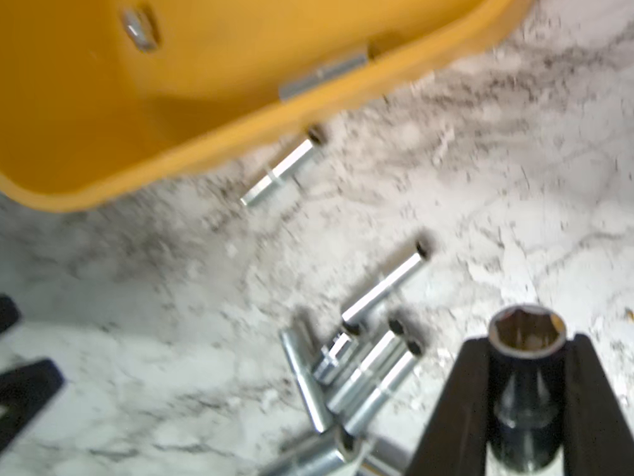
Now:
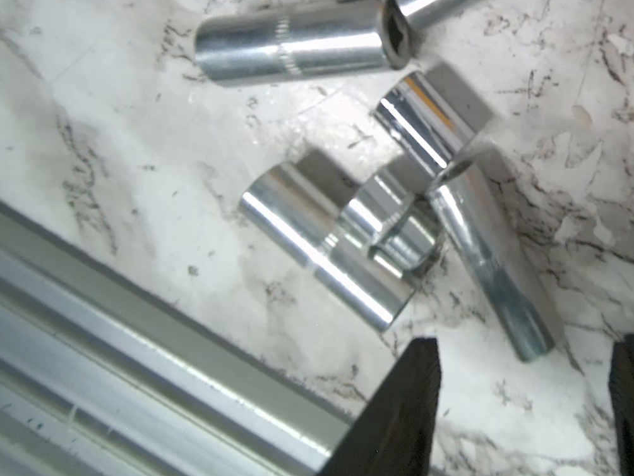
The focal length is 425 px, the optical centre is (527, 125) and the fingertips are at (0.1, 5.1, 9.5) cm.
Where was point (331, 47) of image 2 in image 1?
[318, 466]
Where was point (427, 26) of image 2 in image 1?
[365, 427]
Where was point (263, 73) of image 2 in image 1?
out of view
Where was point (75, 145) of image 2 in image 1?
out of view
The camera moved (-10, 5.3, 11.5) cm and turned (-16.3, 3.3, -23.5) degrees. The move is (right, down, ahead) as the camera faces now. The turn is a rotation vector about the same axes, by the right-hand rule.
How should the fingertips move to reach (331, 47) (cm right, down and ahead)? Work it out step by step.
Same point in image 1: (318, 466)
Lens distortion: small, but non-square pixels can throw off triangulation
Depth ≈ 9.8 cm
Right of the camera = (x − centre x) × depth / focal length = (331 − 527) × 9.8 / 425 = -4.5 cm
Down from the camera = (y − centre y) × depth / focal length = (47 − 125) × 9.8 / 425 = -1.8 cm
From the fingertips = (right, down, depth) − fingertips = (-4.5, -1.8, 9.8) − (0.1, 5.1, 9.5) = (-4.6, -6.9, 0.3) cm
Would the fingertips close on that exact spot? no
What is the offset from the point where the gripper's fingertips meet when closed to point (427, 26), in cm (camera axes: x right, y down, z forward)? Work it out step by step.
Same point in image 1: (365, 427)
Lens distortion: small, but non-square pixels can throw off triangulation
Depth ≈ 10.3 cm
Right of the camera ≈ -2.4 cm
Down from the camera ≈ -2.2 cm
From the fingertips = (right, down, depth) − fingertips = (-2.4, -2.2, 10.3) − (0.1, 5.1, 9.5) = (-2.5, -7.3, 0.8) cm
Would the fingertips close on that exact spot? no
